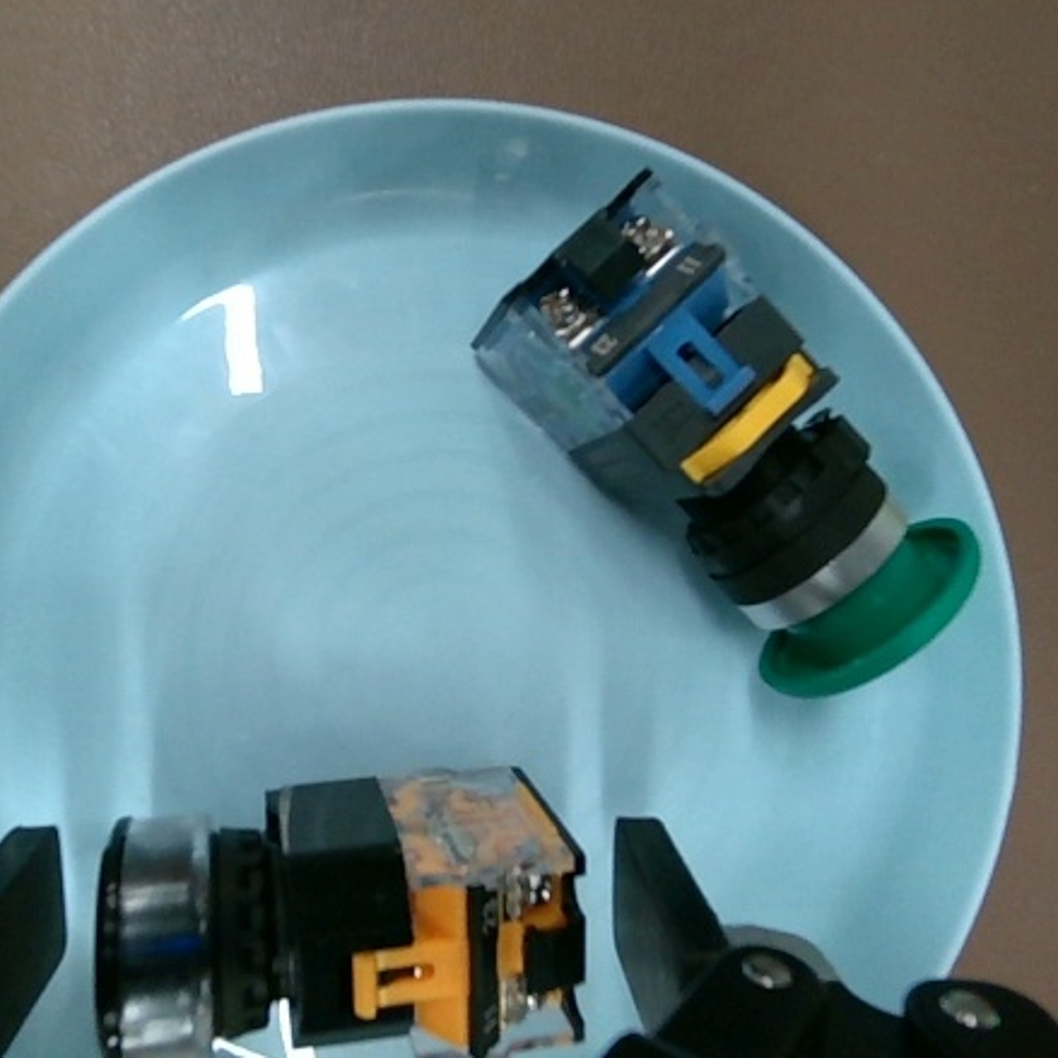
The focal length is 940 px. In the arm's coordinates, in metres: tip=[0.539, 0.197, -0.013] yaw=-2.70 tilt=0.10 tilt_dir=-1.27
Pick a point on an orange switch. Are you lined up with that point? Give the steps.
Orange switch: at (396, 917)
Spot straight below the gripper: (344, 843)
Error right in the image ≈ 0.009 m
Error up in the image ≈ 0.003 m
Image right, in the arm's axes = (cos(yaw), sin(yaw)) = (cos(-2.70), sin(-2.70)) = (-0.904, -0.427)
Image up, in the arm's axes = (-sin(yaw), cos(yaw)) = (0.427, -0.904)
Move = error right × image right + error up × image up = 0.009 × (-0.904, -0.427) + 0.003 × (0.427, -0.904) = (-0.007, -0.007) m
Target = tip + move = (0.539, 0.197) + (-0.007, -0.007) = (0.532, 0.190) m
Distance to move = √((-0.007)² + (-0.007)²) = 0.010 m
Lined up (within 0.02 m)? 0.010 < 0.02, so yes
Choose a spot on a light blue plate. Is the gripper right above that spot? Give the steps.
Light blue plate: at (230, 579)
Spot straight below the gripper: (344, 843)
Error right in the image ≈ -0.018 m
Error up in the image ≈ 0.047 m
Image right, in the arm's axes = (cos(yaw), sin(yaw)) = (cos(-2.70), sin(-2.70)) = (-0.904, -0.427)
Image up, in the arm's axes = (-sin(yaw), cos(yaw)) = (0.427, -0.904)
Move = error right × image right + error up × image up = -0.018 × (-0.904, -0.427) + 0.047 × (0.427, -0.904) = (0.036, -0.035) m
Target = tip + move = (0.539, 0.197) + (0.036, -0.035) = (0.575, 0.162) m
Distance to move = √(0.036² + (-0.035)²) = 0.050 m
Lined up (within 0.02 m)? 0.050 ≥ 0.02, so no
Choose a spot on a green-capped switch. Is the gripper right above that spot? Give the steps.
Green-capped switch: at (709, 456)
Spot straight below the gripper: (344, 843)
Error right in the image ≈ 0.053 m
Error up in the image ≈ 0.066 m
Image right, in the arm's axes = (cos(yaw), sin(yaw)) = (cos(-2.70), sin(-2.70)) = (-0.904, -0.427)
Image up, in the arm's axes = (-sin(yaw), cos(yaw)) = (0.427, -0.904)
Move = error right × image right + error up × image up = 0.053 × (-0.904, -0.427) + 0.066 × (0.427, -0.904) = (-0.020, -0.082) m
Target = tip + move = (0.539, 0.197) + (-0.020, -0.082) = (0.519, 0.115) m
Distance to move = √((-0.020)² + (-0.082)²) = 0.084 m
Lined up (within 0.02 m)? 0.084 ≥ 0.02, so no
